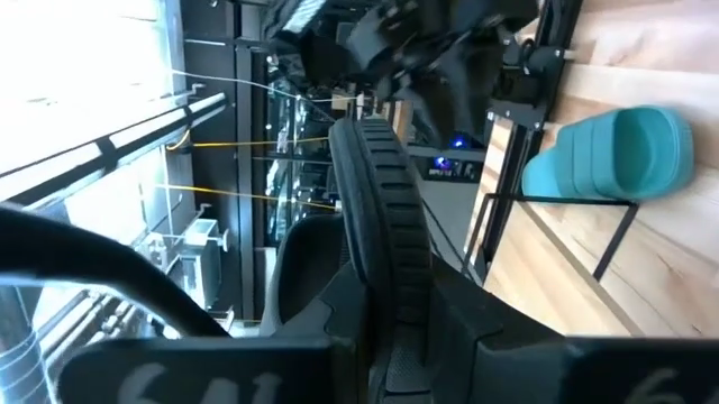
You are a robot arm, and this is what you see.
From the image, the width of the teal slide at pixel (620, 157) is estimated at 9 centimeters.
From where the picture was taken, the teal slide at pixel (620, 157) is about 39 centimeters away.
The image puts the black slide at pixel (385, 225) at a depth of 9 centimeters.
